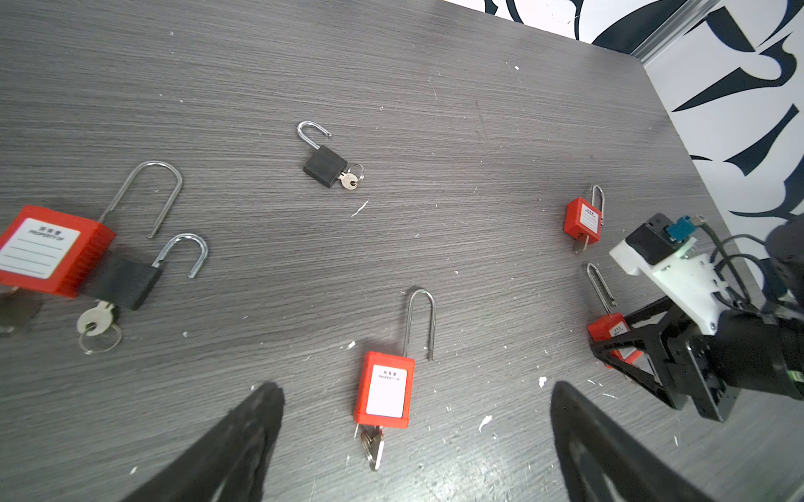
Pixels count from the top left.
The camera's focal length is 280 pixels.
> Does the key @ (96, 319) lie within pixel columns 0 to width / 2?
yes
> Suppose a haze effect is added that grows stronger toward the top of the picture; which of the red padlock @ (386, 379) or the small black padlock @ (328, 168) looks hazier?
the small black padlock
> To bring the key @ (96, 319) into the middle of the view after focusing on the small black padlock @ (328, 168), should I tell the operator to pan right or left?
left
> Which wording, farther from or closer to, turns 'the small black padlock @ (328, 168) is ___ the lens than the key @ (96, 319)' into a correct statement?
farther from
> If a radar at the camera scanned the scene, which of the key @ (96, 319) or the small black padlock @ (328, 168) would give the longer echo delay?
the small black padlock
